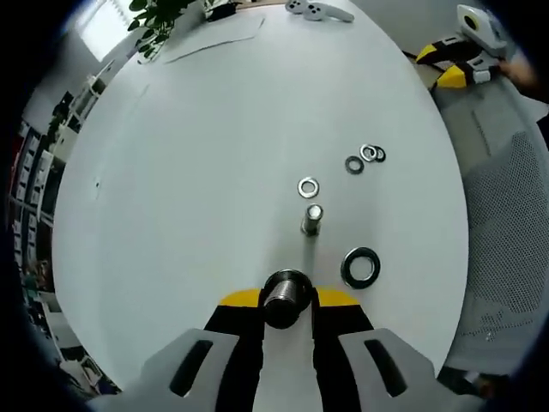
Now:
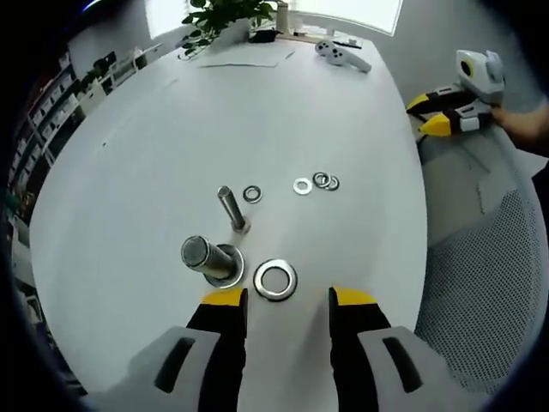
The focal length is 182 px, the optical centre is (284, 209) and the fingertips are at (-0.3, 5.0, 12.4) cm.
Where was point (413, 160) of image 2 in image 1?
[432, 112]
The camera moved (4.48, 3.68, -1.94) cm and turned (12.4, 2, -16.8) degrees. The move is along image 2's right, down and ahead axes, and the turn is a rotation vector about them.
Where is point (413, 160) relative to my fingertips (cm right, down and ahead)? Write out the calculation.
Match in image 1: (432, 112)
Lens distortion: too large to triangulate
Estimated depth: about 21.6 cm
Right of the camera: about 19.2 cm
Down from the camera: about -7.2 cm
From the fingertips = (right, down, depth) - fingertips = (19.2, -7.2, 21.6) - (-0.3, 5.0, 12.4) = (19.5, -12.2, 9.2) cm
If I closed now, would that point be between the fingertips? no
